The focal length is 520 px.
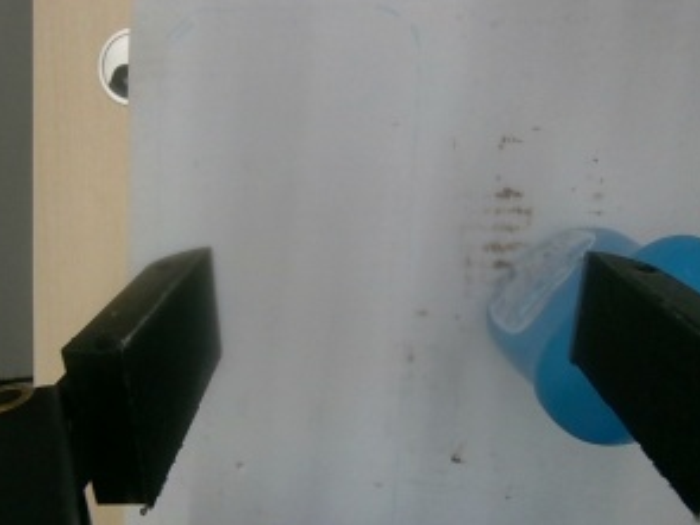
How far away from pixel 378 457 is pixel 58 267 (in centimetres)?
29.1

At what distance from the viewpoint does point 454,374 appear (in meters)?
0.34

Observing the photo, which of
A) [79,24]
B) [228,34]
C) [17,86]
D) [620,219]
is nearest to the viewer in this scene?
[620,219]

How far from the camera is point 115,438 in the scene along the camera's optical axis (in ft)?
0.23

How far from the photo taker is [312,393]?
0.36m

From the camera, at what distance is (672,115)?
12.27 inches

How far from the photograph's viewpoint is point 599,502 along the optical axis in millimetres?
337

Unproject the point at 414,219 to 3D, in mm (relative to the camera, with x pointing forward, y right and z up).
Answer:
(340, 42, 28)

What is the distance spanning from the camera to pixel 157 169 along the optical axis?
364 millimetres

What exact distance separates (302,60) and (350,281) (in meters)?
0.15

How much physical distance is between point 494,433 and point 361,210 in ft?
0.57

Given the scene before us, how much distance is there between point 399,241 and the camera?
1.124ft

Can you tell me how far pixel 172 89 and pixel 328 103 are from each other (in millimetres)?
113

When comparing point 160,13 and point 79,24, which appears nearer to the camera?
point 160,13

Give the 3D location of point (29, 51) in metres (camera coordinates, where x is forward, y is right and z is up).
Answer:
(1.084, -0.688, 0.454)

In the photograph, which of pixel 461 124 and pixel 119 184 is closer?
pixel 461 124

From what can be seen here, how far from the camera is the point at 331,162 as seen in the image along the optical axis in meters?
0.34

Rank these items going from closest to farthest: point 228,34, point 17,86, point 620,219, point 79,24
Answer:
point 620,219, point 228,34, point 79,24, point 17,86

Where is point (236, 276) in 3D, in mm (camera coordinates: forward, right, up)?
(362, -80, -10)

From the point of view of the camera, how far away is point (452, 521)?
35.3cm

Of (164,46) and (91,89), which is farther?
(91,89)

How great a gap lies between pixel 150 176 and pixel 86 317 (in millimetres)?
131

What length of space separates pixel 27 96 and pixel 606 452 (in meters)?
1.25
